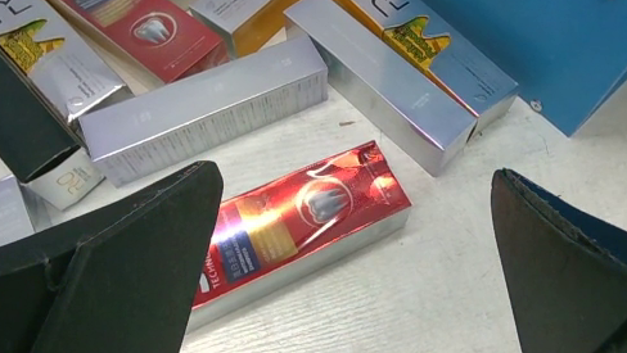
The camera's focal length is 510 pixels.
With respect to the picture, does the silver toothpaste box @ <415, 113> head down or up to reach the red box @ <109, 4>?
Up

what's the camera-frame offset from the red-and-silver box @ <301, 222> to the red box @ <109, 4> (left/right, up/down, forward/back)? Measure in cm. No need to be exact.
Left: 16 centimetres; up: 15 centimetres; forward: 8 centimetres

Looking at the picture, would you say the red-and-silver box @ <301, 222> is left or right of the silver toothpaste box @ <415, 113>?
Left

